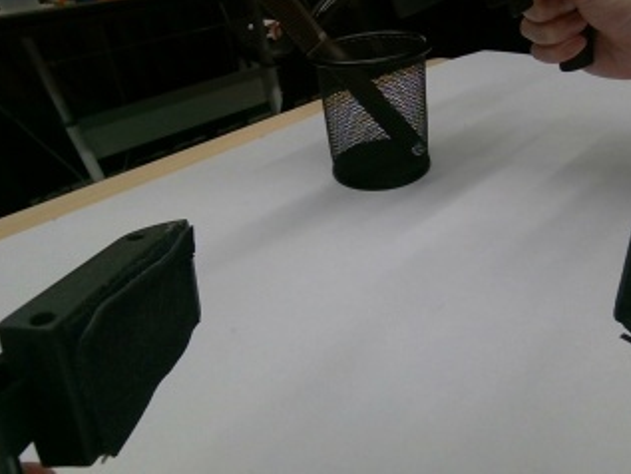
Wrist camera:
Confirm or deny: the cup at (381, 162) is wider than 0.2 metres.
no
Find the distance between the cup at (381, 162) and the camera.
about 0.334 metres
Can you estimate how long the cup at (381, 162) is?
about 0.120 metres
